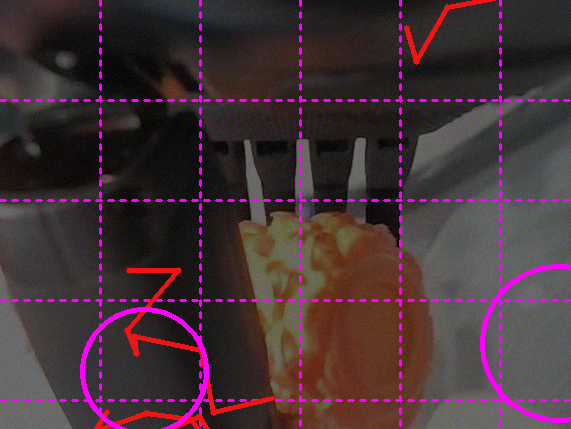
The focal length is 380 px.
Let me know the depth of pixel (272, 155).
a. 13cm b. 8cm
a
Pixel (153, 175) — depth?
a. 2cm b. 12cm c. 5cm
c
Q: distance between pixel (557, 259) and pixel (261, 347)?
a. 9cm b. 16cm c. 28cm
c
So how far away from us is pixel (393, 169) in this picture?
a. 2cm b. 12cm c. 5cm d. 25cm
b
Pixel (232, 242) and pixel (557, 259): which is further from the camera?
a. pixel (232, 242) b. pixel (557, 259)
b
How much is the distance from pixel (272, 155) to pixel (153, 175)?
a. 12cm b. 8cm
b
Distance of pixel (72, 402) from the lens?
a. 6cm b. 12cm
a
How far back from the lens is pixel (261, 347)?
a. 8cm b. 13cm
a
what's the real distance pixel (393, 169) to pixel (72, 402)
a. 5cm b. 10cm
b
